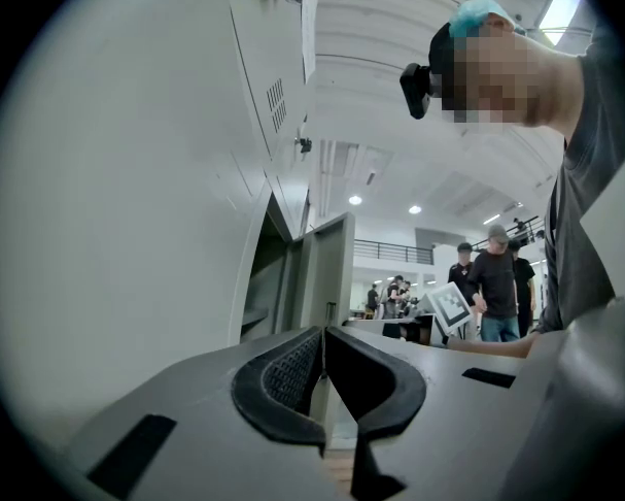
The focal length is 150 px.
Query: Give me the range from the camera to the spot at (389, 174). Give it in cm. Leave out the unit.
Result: 400.0
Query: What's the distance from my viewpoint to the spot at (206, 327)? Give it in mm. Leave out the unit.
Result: 113
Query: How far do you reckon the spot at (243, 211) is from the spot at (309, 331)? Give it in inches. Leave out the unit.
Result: 5.3
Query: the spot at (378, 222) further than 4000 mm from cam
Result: Yes
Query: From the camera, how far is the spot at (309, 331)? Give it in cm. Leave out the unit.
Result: 9.8
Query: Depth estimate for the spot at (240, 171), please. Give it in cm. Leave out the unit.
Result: 14.1
